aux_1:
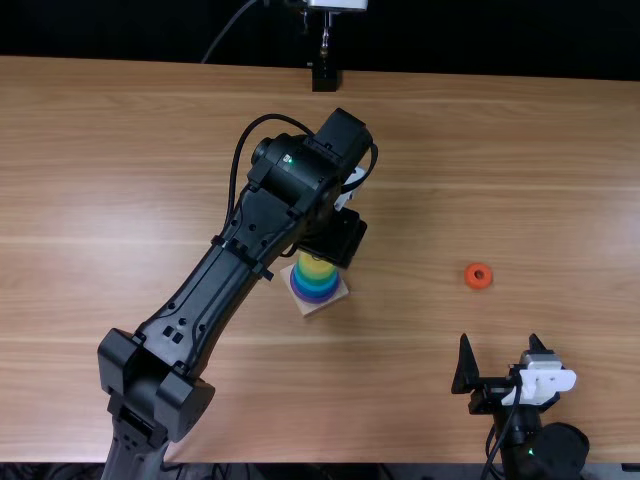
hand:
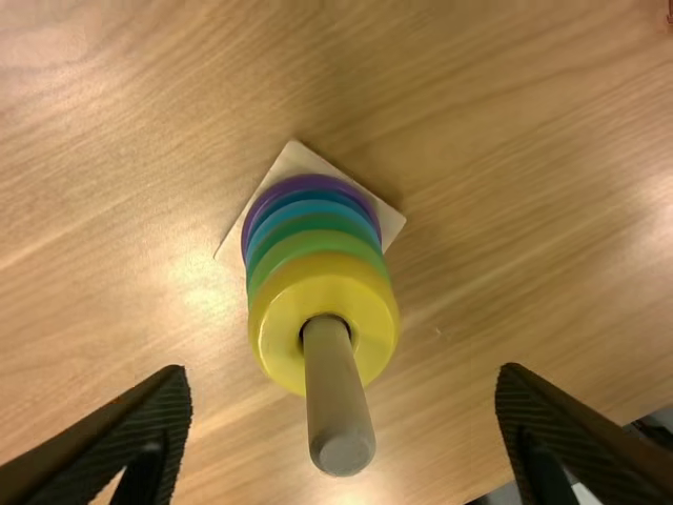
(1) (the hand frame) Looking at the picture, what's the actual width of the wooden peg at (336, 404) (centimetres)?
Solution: 1.4
